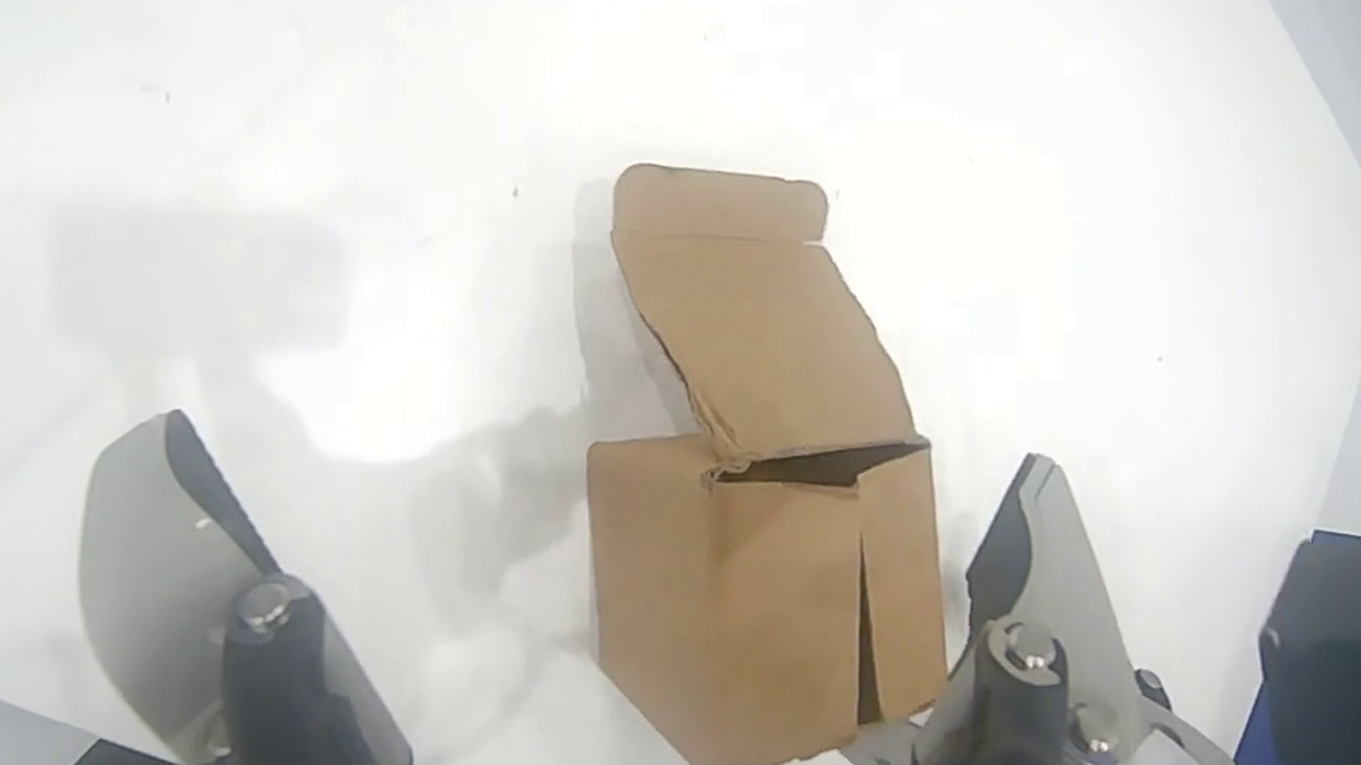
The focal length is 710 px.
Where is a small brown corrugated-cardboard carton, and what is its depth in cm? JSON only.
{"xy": [769, 579], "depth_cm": 18.2}
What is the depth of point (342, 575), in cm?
20.9
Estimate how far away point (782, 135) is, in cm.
27.0
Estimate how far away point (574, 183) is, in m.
0.235
